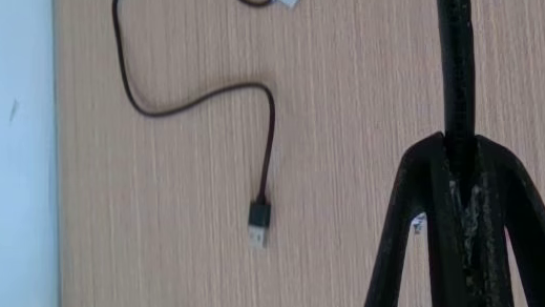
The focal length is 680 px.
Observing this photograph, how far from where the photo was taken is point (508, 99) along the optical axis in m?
0.351

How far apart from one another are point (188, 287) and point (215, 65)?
0.147 meters

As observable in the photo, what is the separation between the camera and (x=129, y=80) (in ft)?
1.683

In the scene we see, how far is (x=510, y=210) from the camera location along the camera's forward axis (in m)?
0.109

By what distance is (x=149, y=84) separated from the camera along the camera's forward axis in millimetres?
501

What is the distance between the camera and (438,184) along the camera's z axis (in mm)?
108

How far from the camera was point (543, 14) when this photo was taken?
34.3cm

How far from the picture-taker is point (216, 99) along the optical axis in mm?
466

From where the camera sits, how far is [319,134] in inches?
16.42

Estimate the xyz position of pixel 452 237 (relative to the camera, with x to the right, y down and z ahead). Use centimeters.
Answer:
(2.7, 1.2, 9.8)

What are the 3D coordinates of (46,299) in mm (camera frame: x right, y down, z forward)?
(-161, 107, 529)

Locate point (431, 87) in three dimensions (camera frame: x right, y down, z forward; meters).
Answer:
(0.089, -0.036, 0.377)

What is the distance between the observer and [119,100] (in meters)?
0.517

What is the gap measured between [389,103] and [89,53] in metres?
0.250

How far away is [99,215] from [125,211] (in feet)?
0.085

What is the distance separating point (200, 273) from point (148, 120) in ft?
0.375
